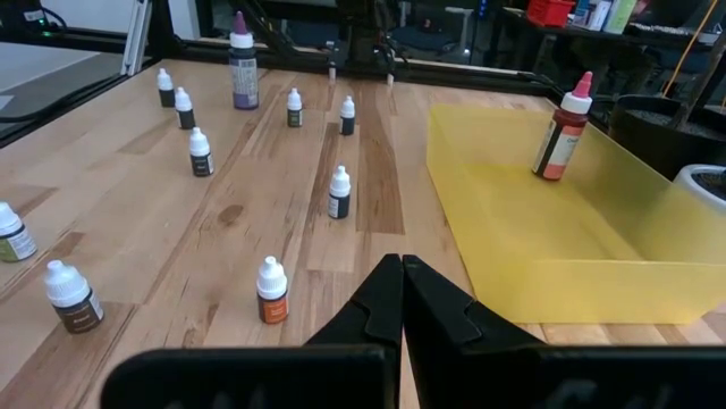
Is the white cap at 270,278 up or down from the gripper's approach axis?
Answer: Down.
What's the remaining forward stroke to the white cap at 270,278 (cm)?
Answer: About 9.9 cm.
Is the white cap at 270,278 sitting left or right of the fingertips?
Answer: Left.
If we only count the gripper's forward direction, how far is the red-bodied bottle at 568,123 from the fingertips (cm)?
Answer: About 30.9 cm.
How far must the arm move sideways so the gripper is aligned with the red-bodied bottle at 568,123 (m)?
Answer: 0.215 m to the right.
